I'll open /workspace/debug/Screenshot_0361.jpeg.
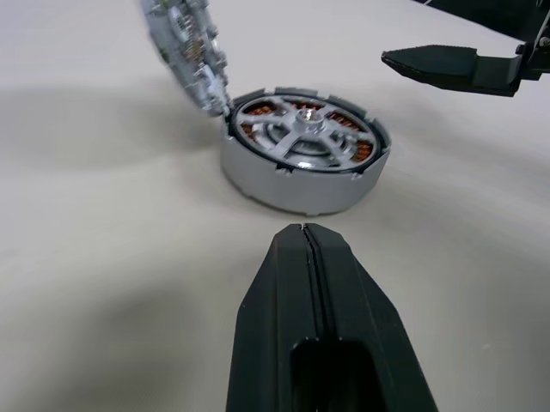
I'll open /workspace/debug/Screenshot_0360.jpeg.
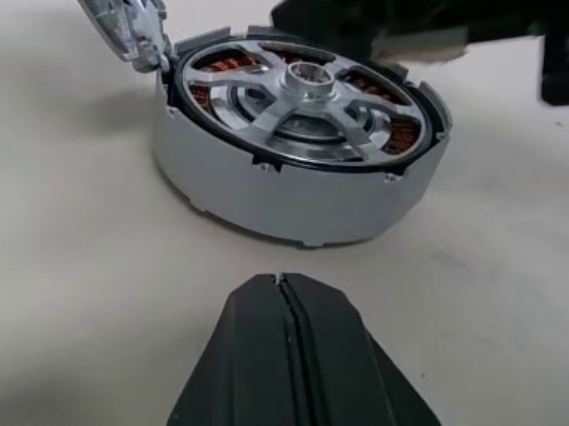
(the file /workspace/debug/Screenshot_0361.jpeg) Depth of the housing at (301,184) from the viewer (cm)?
16.7 cm.
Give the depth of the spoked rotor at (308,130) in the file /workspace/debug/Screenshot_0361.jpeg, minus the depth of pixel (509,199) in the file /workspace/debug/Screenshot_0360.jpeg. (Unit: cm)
-4.0 cm.
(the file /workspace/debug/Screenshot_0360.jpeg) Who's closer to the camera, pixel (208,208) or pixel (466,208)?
Pixel (208,208).
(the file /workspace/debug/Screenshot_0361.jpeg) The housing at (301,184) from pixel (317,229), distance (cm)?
8.0 cm.
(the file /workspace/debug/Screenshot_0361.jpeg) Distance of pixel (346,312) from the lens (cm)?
6.0 cm.
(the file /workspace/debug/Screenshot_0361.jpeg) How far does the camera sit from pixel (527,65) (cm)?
18.6 cm.
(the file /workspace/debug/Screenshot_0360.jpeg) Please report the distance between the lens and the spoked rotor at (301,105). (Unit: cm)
18.3 cm.
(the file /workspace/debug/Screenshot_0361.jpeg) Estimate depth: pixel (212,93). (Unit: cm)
17.4 cm.
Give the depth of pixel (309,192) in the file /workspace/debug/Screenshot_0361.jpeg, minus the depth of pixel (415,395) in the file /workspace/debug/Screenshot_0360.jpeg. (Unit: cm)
10.0 cm.
